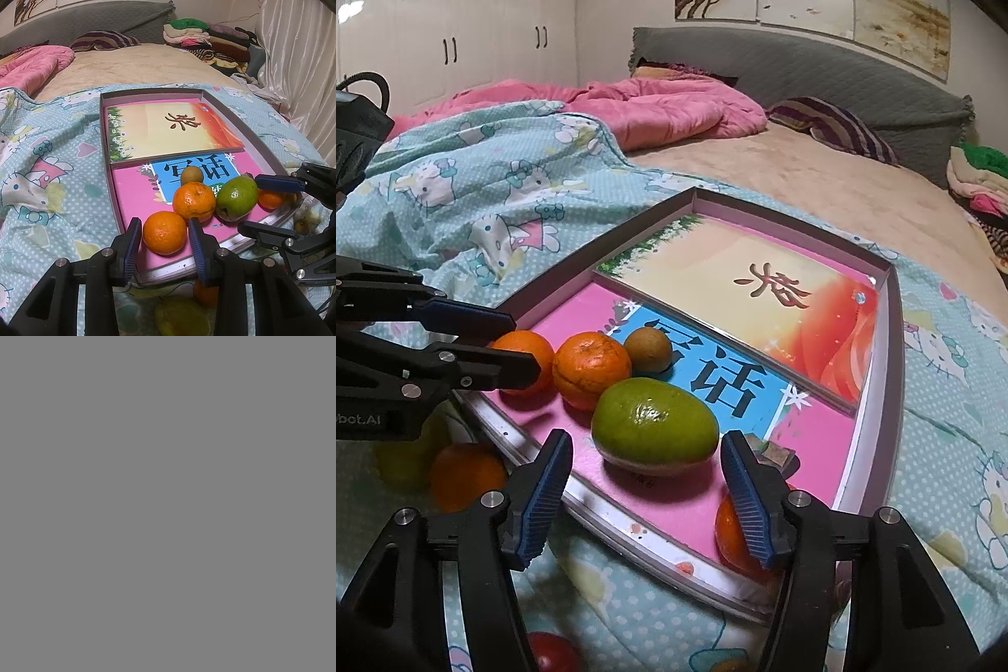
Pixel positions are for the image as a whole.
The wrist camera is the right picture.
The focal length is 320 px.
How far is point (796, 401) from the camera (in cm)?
16.9
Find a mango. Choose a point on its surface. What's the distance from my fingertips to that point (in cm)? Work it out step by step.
Where the fingertips would meet: at (652, 442), depth ≈ 12.9 cm
Mango: at (654, 427), depth ≈ 11.8 cm
Ahead = object depth − fingertip depth = 11.8 − 12.9 = -1.1 cm
Right of the fingertips ≈ 0.1 cm
Down from the fingertips ≈ -0.9 cm
Distance = √(ahead² + right² + down²) = √((-1.1)² + 0.1² + (-0.9)²) = 1.4 cm
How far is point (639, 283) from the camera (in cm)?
22.3
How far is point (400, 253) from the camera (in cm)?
25.9
